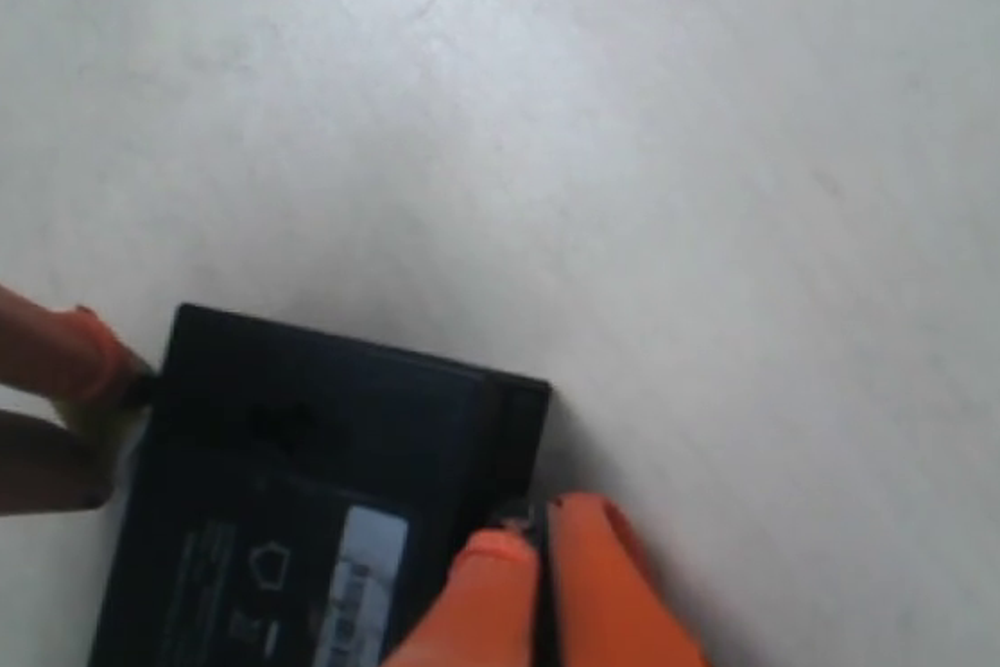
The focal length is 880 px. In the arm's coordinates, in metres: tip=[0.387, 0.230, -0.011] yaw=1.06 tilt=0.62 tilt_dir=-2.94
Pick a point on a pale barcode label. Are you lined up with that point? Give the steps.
Pale barcode label: at (352, 633)
Going straight down, the gripper lands at: (573, 556)
Gap right in the image: about -0.014 m
Gap up in the image: about -0.006 m
Image right, in the arm's axes = (cos(yaw), sin(yaw)) = (cos(1.06), sin(1.06)) = (0.489, 0.872)
Image up, in the arm's axes = (-sin(yaw), cos(yaw)) = (-0.872, 0.489)
Move = gap right * image right + gap up * image up = -0.014 * (0.489, 0.872) + (-0.006) * (-0.872, 0.489) = (-0.002, -0.015) m
Goal = tip + move = (0.387, 0.230) + (-0.002, -0.015) = (0.385, 0.215) m
Length of the move = sqrt((-0.002)^2 + (-0.015)^2) = 0.015 m
Lined up (within 0.02 m)? 0.015 < 0.02, so yes
